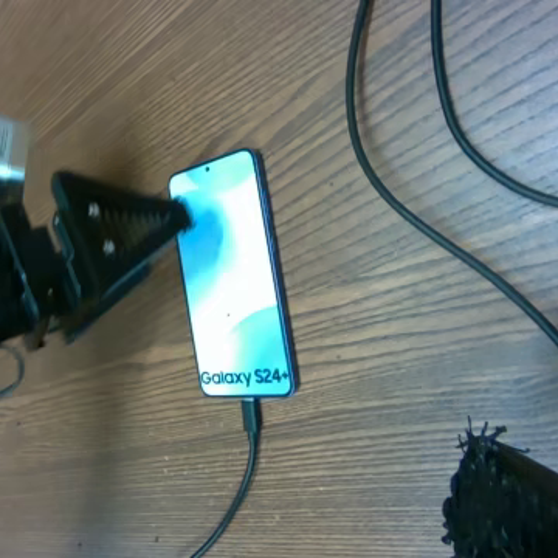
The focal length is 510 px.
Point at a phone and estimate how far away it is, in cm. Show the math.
Pixel: (228, 247)
Opposite edges: (212, 160), (251, 396)
Size in pixels = √((251 - 212)² + (396 - 160)²) = 239 px
Physical size ≈ 15.7 cm
Distance from the camera = focal length · physical size / size in pixels = 510 · 15.7 / 239 = 33.5 cm
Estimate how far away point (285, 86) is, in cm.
30.8
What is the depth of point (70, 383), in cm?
45.4
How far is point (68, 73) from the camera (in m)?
0.426
